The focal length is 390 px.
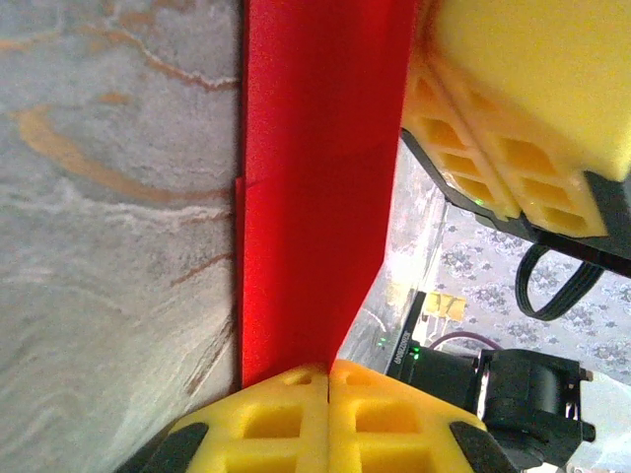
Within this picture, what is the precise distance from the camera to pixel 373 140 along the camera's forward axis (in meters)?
0.079

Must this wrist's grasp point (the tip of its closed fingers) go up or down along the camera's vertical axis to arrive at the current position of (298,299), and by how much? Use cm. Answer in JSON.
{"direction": "up", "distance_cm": 2.1}

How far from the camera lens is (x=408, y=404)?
2.72 inches

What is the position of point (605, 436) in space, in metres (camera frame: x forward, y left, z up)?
(0.284, -0.211, -0.147)

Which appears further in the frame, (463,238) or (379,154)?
(463,238)

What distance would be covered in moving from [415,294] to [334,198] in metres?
0.357

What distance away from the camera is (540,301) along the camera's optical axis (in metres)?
0.612

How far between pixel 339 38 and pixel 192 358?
0.063 meters

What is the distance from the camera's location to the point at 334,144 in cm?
7.8

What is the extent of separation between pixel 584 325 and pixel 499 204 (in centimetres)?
65.0

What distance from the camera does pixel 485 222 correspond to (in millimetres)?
119

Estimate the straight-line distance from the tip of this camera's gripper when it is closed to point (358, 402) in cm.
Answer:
2.4

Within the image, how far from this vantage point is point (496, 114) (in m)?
0.065

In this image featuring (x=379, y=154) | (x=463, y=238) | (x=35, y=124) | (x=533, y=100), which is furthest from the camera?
(x=463, y=238)

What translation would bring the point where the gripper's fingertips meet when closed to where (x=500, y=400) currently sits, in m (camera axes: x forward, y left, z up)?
(0.219, -0.145, -0.098)

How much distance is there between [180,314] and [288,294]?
2.7 cm

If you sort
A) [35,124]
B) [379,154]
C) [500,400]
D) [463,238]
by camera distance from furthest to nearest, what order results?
[463,238] → [500,400] → [379,154] → [35,124]

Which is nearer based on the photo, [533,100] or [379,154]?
[533,100]

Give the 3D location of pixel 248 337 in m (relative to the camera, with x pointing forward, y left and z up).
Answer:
(0.079, 0.015, -0.021)

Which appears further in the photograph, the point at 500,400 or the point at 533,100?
the point at 500,400

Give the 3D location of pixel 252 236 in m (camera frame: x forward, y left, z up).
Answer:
(0.073, 0.013, 0.000)

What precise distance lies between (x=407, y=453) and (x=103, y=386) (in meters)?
0.044

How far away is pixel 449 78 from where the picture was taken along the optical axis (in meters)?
0.064

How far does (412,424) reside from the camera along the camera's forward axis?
0.067 metres

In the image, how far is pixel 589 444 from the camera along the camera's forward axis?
283 millimetres

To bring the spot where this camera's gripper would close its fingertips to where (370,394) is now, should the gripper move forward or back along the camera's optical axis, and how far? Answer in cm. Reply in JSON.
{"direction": "back", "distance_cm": 2.1}

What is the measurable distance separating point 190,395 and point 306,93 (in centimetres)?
5.9
